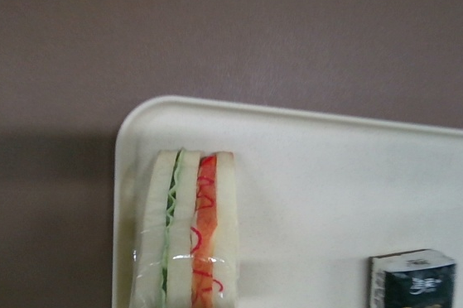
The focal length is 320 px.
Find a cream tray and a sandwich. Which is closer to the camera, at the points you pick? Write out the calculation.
Cream tray: at (313, 179), depth ≈ 22.3 cm
Sandwich: at (184, 263), depth ≈ 14.4 cm
Depths: 14.4 < 22.3
Closer: sandwich
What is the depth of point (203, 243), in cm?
14.9
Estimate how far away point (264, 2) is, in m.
0.197
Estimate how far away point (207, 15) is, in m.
0.194
